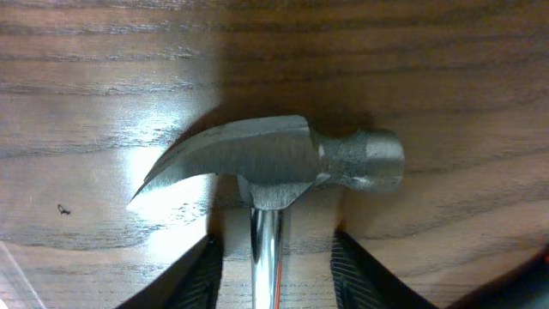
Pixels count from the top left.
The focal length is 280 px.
(1) How far apart are the jaw tips and the hammer at <283, 159> in inches? Just the number.
Solution: 1.8
